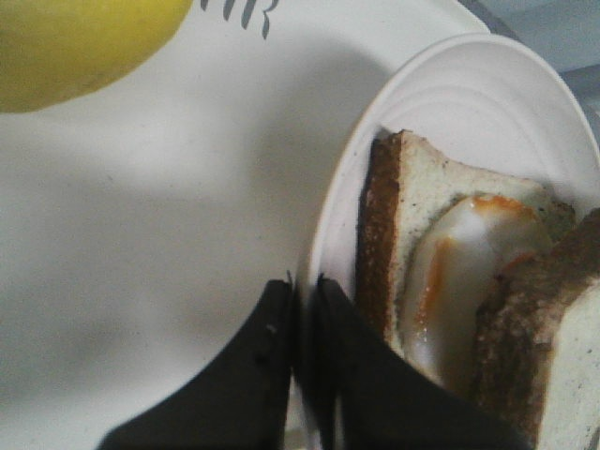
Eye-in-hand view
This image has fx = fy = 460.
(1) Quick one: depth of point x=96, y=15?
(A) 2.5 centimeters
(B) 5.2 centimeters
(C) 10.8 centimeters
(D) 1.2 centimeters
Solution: (C)
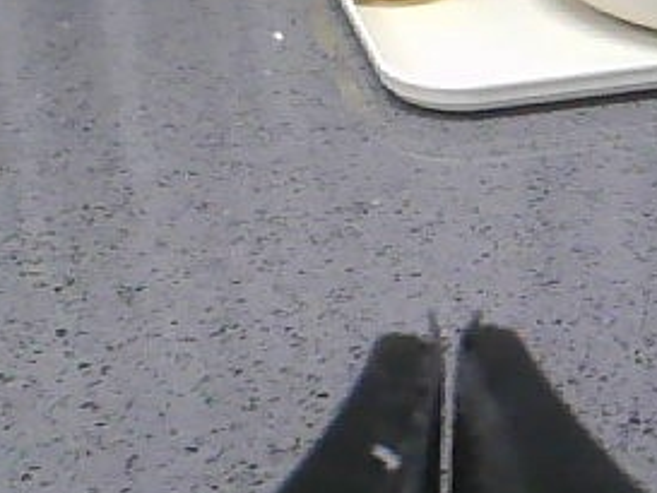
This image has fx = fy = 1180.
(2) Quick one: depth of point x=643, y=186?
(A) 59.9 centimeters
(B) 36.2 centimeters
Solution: (B)
